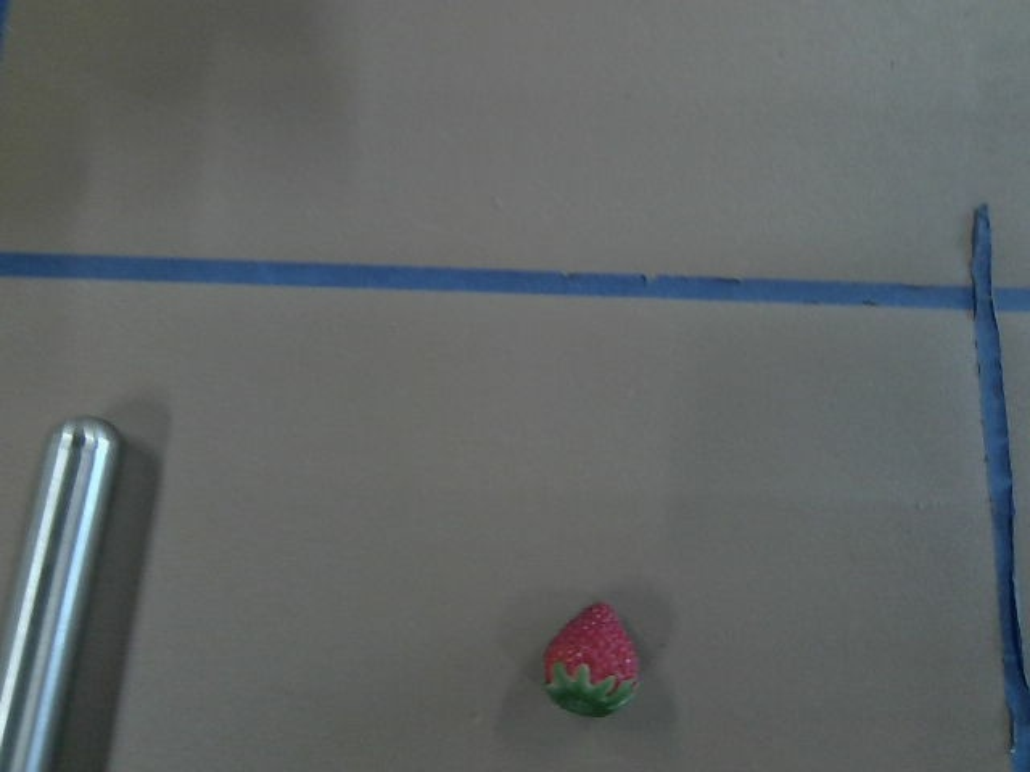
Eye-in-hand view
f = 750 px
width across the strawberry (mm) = 31
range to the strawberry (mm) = 241
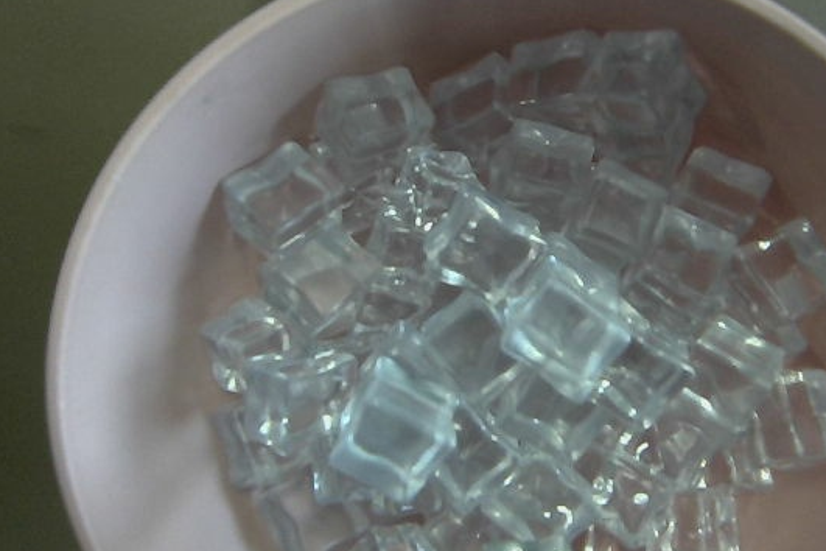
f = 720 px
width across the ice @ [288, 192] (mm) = 29
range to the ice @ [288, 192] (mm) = 193
